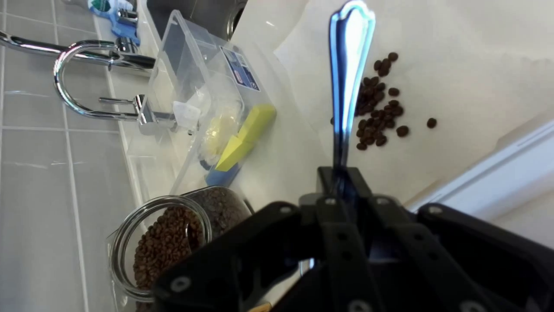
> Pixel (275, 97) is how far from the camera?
45.7 centimeters
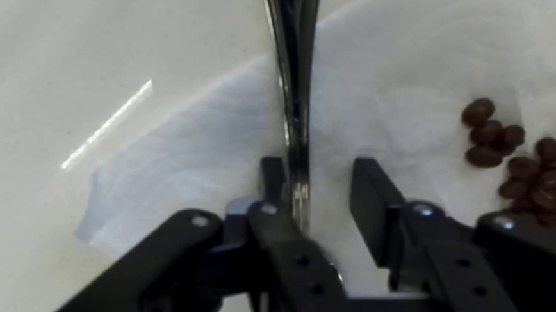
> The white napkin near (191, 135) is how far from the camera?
16.5 centimeters
